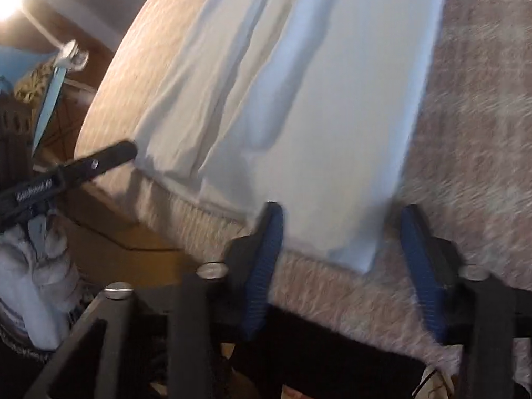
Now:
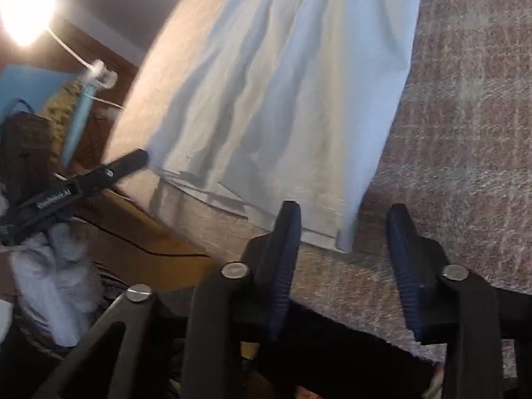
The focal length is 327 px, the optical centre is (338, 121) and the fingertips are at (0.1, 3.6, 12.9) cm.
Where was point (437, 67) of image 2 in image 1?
[473, 78]
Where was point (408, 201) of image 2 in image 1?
[448, 220]
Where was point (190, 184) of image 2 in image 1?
[178, 183]
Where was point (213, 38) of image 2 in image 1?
[202, 23]
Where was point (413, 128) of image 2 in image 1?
[449, 141]
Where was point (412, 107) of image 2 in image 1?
[447, 119]
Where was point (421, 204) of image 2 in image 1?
[462, 223]
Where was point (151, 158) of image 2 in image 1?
[138, 152]
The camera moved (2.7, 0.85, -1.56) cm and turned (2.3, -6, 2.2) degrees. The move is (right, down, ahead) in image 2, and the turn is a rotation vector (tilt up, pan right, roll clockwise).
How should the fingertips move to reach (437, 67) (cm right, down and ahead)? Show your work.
Match in image 1: (473, 78)
Lens distortion: small
Without the rotation = (473, 78) rotated by (-2.3, 6, -2.2) degrees = (513, 83)
Shift in x = 513 − 437 = 76 px
Pixels from centre = 513 − 338 = 175 px
Depth = (focal length × move right − pixels from centre × move ahead) ÷ shift = (327 × 2.7 − 175 × (-1.56)) ÷ 76 = (882.9 − (-273)) ÷ 76 = 1155.9 ÷ 76 = 15.2 cm
Right of the camera ≈ 4.9 cm
Down from the camera ≈ -2.6 cm
From the fingertips = (right, down, depth) − fingertips = (4.9, -2.6, 15.2) − (0.1, 3.6, 12.9) = (4.8, -6.2, 2.3) cm
Between the fingers? no
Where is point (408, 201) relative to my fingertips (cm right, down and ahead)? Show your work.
Match in image 1: (448, 220)
Lens distortion: noticeable, but triangulation still works here
Without the rotation = (448, 220) rotated by (-2.3, 6, -2.2) degrees = (494, 234)
Shift in x = 494 − 408 = 86 px
Pixels from centre = 494 − 338 = 156 px
Depth = (focal length × move right − pixels from centre × move ahead) ÷ shift = (327 × 2.7 − 156 × (-1.56)) ÷ 86 = (882.9 − (-243.36)) ÷ 86 = 1126.26 ÷ 86 = 13.1 cm
Right of the camera = (x − centre x) × depth ÷ focal length = (408 − 338) × 13.1 ÷ 327 = 2.8 cm
Down from the camera = (y − centre y) × depth ÷ focal length = (201 − 121) × 13.1 ÷ 327 = 3.2 cm
From the fingertips = (right, down, depth) − fingertips = (2.8, 3.2, 13.1) − (0.1, 3.6, 12.9) = (2.7, -0.4, 0.2) cm
Between the fingers? maybe
